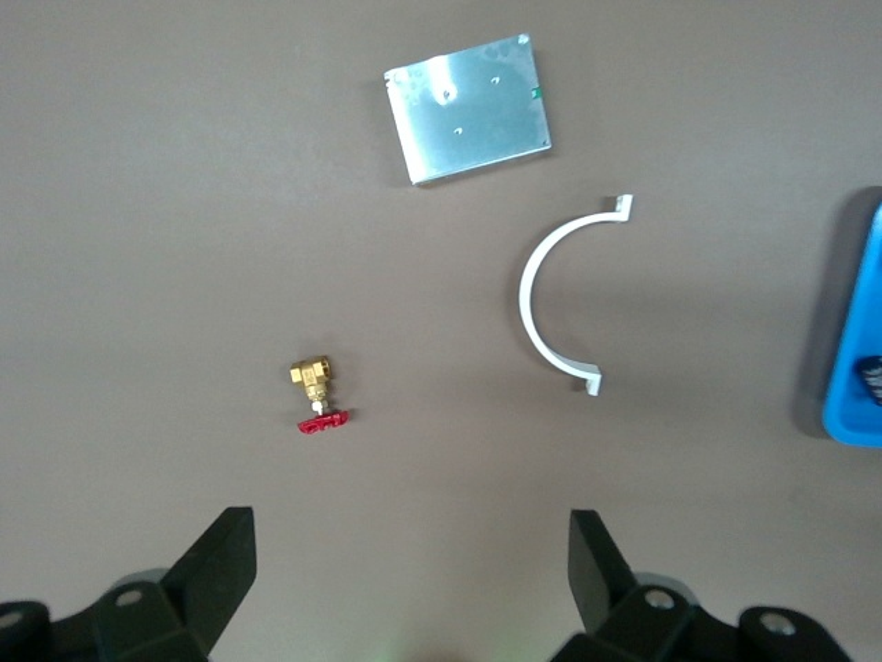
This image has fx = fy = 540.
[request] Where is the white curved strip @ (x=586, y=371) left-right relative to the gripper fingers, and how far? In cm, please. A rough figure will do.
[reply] From here, 15 centimeters to the right.
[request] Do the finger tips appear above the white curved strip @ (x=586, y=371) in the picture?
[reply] No.
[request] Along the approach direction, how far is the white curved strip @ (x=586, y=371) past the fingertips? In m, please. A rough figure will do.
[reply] 0.38 meters.
